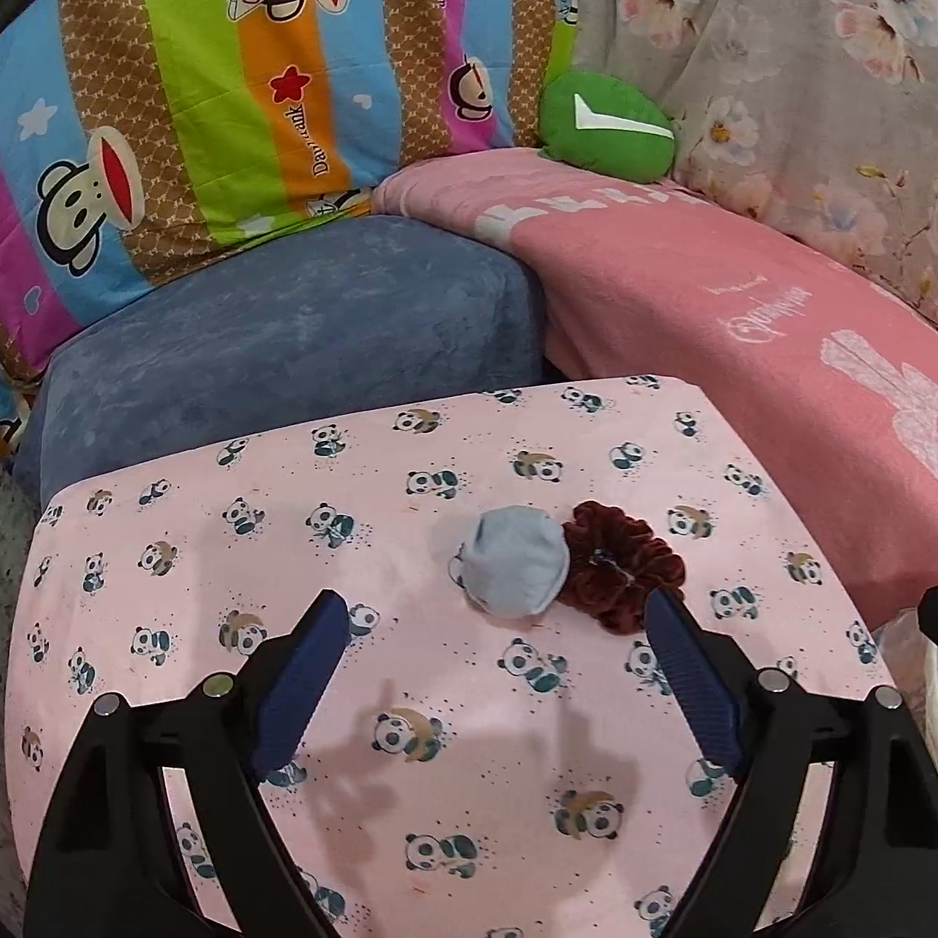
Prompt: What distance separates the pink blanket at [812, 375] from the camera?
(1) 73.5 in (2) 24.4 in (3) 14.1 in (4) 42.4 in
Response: 3

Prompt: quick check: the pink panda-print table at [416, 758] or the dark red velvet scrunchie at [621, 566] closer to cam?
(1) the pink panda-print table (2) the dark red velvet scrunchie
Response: 1

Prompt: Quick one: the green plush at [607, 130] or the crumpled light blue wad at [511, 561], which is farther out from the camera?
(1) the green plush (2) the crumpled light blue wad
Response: 1

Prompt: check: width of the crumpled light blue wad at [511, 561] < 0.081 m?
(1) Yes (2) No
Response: 1

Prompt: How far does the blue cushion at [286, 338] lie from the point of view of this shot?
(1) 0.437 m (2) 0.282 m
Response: 1

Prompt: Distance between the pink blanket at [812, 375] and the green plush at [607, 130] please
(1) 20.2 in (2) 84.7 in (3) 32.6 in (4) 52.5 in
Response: 3

